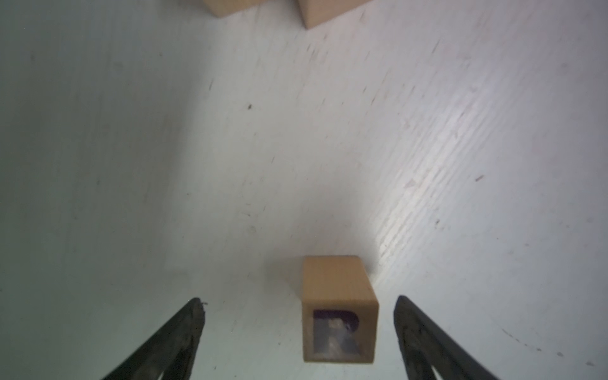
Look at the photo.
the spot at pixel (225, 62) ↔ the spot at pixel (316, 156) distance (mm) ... 52
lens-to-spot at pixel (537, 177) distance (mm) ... 92
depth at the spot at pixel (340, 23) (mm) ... 81
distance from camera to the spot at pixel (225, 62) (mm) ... 88
